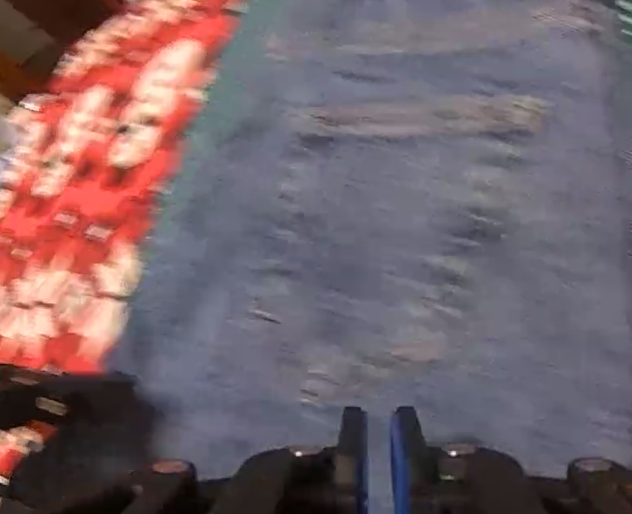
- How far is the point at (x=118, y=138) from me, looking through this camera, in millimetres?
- 437 millimetres
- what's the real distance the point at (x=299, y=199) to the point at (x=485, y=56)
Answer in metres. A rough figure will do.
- 0.09 metres
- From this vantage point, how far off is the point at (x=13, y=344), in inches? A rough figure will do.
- 16 inches
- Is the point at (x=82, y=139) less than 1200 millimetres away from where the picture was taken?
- yes
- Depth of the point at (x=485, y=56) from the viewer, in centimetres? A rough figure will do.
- 21 centimetres
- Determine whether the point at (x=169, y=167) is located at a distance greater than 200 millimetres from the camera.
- yes
